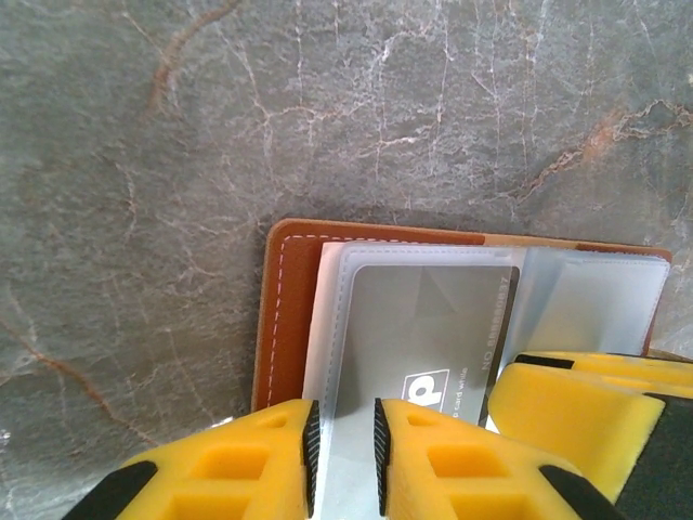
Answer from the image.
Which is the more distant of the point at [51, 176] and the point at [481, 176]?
Of the two, the point at [51, 176] and the point at [481, 176], the farther is the point at [481, 176].
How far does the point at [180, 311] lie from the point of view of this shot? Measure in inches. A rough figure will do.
The point at [180, 311] sits 3 inches from the camera.
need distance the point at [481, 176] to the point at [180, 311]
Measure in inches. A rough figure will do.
distance from the point at [481, 176] to the point at [180, 311] is roughly 3 inches
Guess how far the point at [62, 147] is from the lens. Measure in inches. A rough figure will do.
The point at [62, 147] appears at a camera distance of 3 inches.
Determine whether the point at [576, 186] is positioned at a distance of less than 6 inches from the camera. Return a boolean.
true
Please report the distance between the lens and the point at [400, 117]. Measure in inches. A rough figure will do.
The point at [400, 117] lies at roughly 4 inches from the camera.
